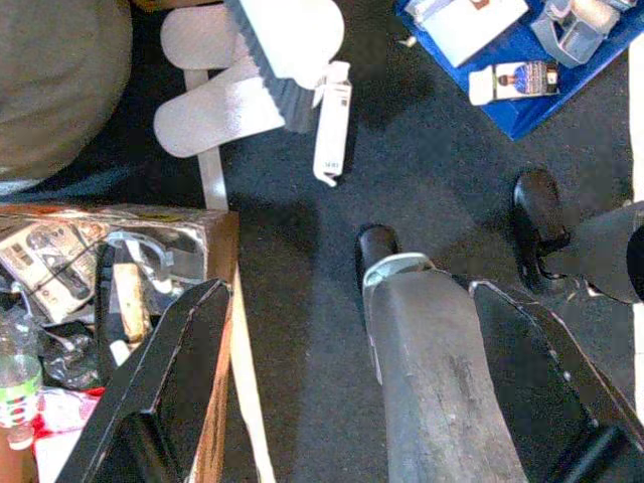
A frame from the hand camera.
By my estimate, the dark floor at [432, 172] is sixty-two centimetres from the camera.
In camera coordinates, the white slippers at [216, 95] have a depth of sixty centimetres.
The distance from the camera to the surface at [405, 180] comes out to sixty-three centimetres.
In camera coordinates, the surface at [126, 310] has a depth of fifty-four centimetres.
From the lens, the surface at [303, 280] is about sixty-five centimetres away.
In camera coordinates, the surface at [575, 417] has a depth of seven centimetres.
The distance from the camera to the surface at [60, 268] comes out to fifty-four centimetres.
